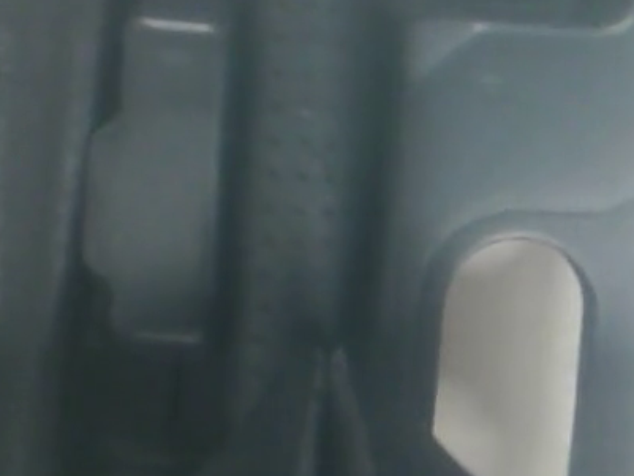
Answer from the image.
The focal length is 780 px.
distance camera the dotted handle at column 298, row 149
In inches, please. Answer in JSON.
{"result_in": 4.7}
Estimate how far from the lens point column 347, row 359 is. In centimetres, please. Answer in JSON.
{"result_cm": 11.4}
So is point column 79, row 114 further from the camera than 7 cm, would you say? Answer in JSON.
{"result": true}
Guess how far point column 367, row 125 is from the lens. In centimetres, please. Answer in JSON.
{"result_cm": 11.9}
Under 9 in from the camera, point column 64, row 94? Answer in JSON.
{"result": true}
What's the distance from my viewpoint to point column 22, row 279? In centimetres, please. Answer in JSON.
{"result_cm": 12.3}
